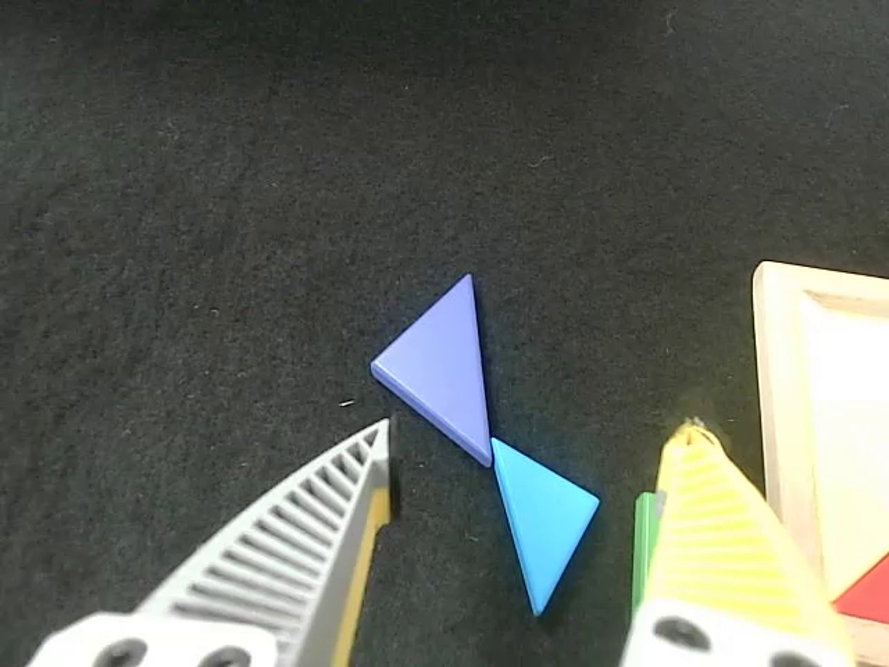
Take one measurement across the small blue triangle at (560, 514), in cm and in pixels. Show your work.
True size ≈ 2.5 cm
Edges: (510, 528), (598, 505)
Size in the image = √((598 − 510)² + (528 − 505)²) = 91 px
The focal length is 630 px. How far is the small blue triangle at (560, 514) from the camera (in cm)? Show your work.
Distance from the camera = focal length × true size ÷ size in the image = 630 × 2.5 ÷ 91 = 17.3 cm
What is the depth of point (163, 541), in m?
0.18
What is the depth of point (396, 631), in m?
0.17
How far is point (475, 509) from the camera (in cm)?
18.0
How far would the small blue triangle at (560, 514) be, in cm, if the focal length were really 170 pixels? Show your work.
Distance from the camera = focal length × true size ÷ size in the image = 170 × 2.5 ÷ 91 = 4.7 cm
